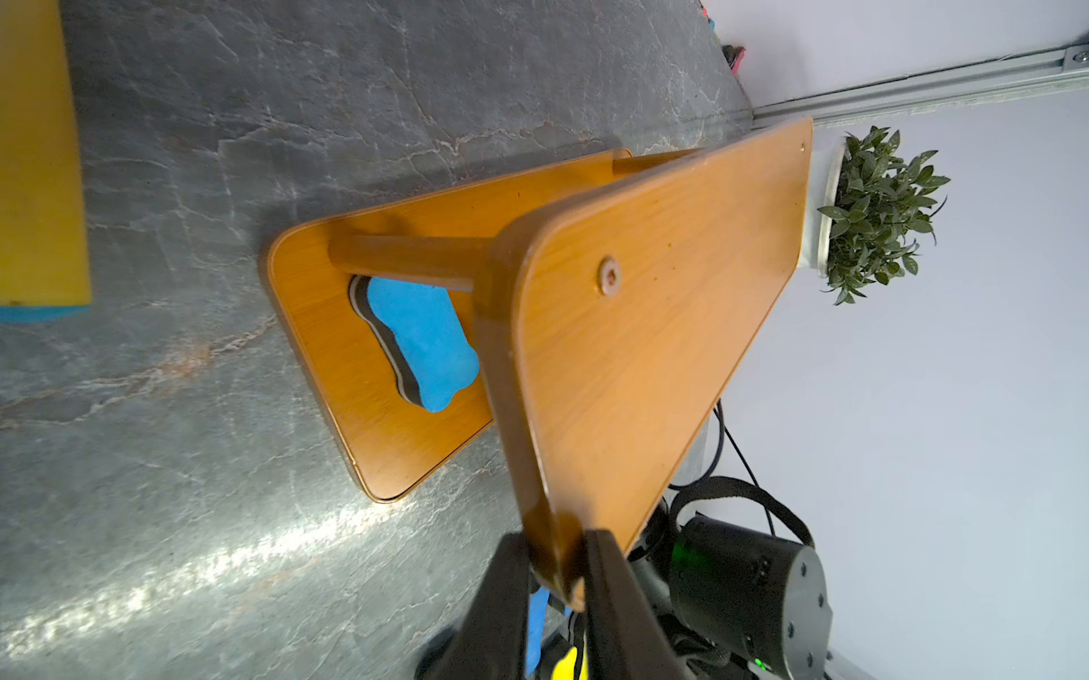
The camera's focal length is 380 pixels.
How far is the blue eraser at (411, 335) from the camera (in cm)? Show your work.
Physical span ~ 3.5 cm
Opposite edges: (385, 350), (455, 312)
Span in the image = sqrt((455 - 385)**2 + (350 - 312)**2) = 80 px
Distance from the camera = focal length * physical span / span in the image = 380 * 3.5 / 80 = 16.6 cm
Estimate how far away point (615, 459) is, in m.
0.097
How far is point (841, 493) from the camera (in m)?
0.636
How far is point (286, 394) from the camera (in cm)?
16.5
